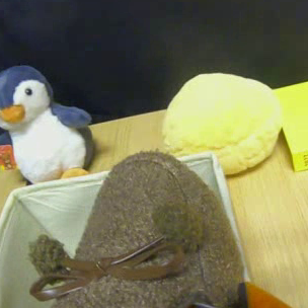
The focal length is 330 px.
- Compute the depth of point x=77, y=149 in camera coordinates. Tell me briefly.
- About 19.6 inches from the camera.
- Point x=273, y=272 and point x=119, y=14: which of them is farther from the lens? Tell me briefly.
- That's point x=119, y=14.
- What depth does the camera see point x=253, y=59 at? Tell me briefly.
- It's about 24.5 inches away.
- point x=285, y=223 or point x=215, y=26 nearer to camera
Tell me briefly.
- It looks like point x=285, y=223 is nearer.
- Is point x=168, y=55 less than 50 inches out from the lens? (yes/no)
- Yes.
- Checking: how far is point x=253, y=59 from point x=285, y=223? Tell me briefly.
- They're about 16.0 inches apart.
